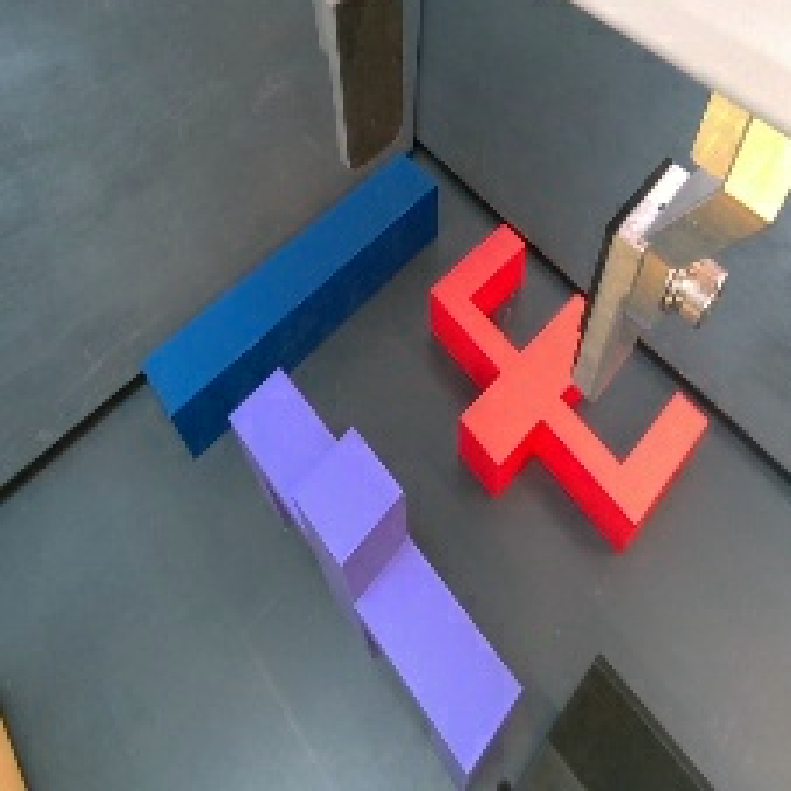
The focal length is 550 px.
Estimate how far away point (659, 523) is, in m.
0.302
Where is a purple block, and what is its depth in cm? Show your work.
Position in the image: (435, 645)
Endpoints: (402, 683), (480, 637)
Span in pixels = √((480 − 402)² + (683 − 637)²) = 91 px
Physical span ≈ 3.2 cm
Distance from the camera = focal length × physical span ÷ span in pixels = 550 × 3.2 ÷ 91 = 19.3 cm
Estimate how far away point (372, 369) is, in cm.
34.8
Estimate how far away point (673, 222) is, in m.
0.107
